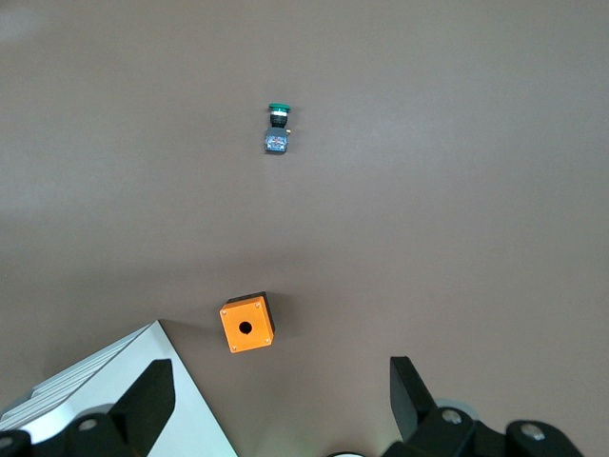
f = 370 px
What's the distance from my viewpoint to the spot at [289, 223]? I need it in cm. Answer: ~65.7 cm.
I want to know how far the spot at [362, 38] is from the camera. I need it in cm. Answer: ~61.4 cm.
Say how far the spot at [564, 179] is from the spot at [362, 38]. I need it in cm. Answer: ~42.4 cm.
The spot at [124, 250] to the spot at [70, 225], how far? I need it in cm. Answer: ~10.9 cm.
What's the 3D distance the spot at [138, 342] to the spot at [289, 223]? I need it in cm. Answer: ~31.6 cm.
